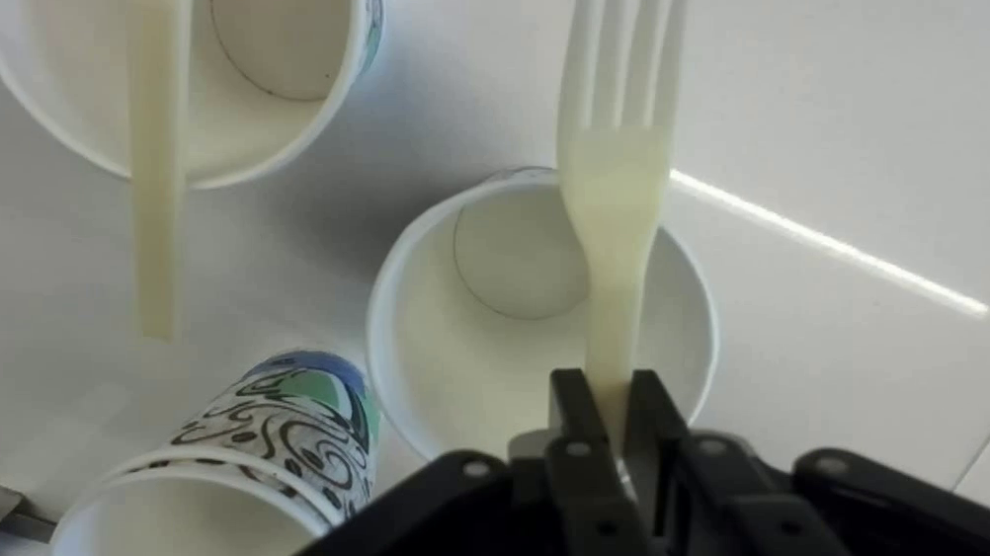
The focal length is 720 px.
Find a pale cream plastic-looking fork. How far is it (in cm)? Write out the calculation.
Location: (619, 82)
Edge pixels: (565, 202), (659, 211)
Span in the image = √((659 − 565)² + (211 − 202)²) = 94 px
Actual span ≈ 1.9 cm
Distance = focal length × actual span / span in the image = 720 × 1.9 / 94 = 14.6 cm
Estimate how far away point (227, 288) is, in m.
0.30
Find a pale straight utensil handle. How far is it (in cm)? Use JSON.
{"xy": [163, 196], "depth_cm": 16.4}
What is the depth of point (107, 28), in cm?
18.7
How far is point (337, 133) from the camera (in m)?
0.28
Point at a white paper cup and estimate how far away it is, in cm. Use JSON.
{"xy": [479, 291], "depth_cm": 28.3}
